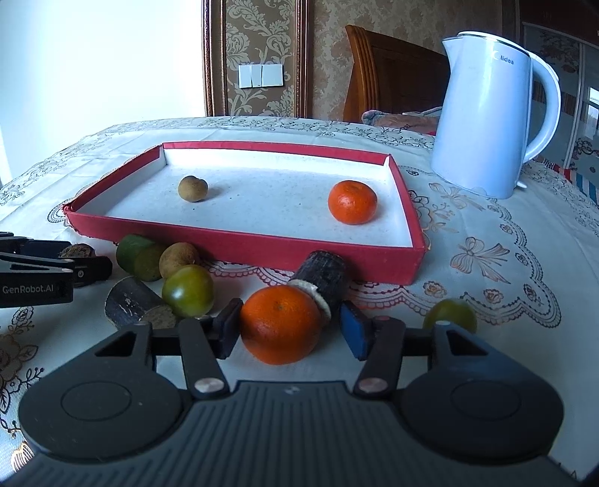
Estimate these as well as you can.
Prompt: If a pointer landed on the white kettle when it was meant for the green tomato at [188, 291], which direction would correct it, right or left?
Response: left

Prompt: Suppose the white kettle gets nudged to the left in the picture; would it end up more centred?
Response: yes

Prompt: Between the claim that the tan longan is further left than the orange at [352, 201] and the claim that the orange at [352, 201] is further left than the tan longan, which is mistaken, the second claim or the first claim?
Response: the second claim

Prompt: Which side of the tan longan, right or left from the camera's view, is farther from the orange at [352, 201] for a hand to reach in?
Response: left

